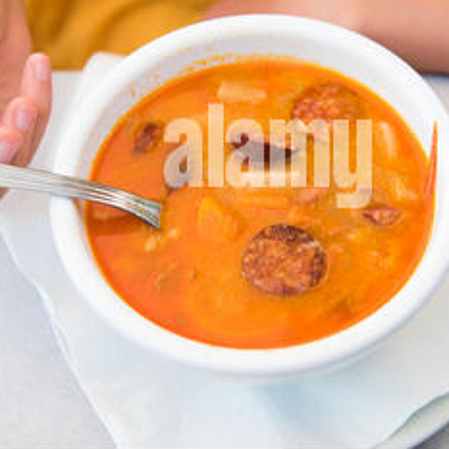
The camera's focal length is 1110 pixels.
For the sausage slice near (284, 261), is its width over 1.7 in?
No
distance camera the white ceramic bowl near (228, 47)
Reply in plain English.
Its depth is about 17.5 in.
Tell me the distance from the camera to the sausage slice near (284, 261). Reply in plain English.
It's about 16.0 in away.
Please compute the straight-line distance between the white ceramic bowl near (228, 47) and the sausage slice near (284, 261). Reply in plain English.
My estimate is 3.7 in.
